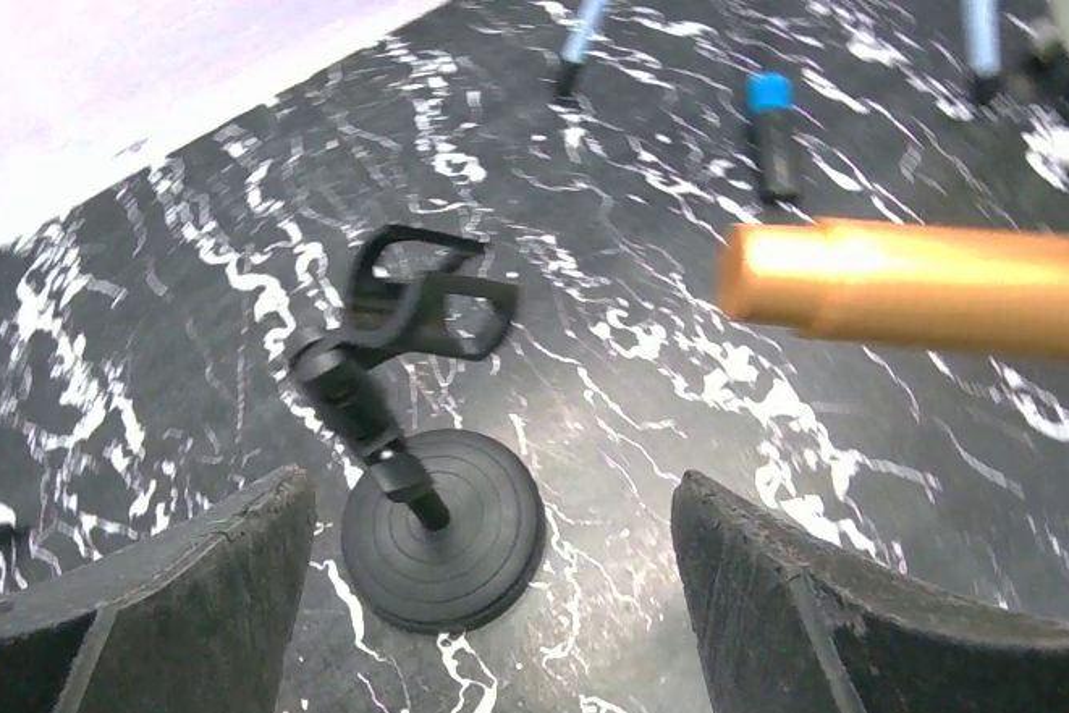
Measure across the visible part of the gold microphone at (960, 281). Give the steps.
True size ≈ 2.9 cm
Opposite edges: (956, 347), (965, 228)
Size in pixels = √((965 − 956)² + (347 − 228)²) = 119 px
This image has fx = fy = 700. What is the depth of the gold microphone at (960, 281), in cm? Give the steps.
Distance from the camera = focal length × true size / size in pixels = 700 × 2.9 / 119 = 17.1 cm
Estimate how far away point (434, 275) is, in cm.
20.5
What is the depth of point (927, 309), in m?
0.165
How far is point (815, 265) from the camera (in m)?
0.164
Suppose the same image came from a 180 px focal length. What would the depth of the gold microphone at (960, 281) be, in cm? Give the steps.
Distance from the camera = focal length × true size / size in pixels = 180 × 2.9 / 119 = 4.4 cm
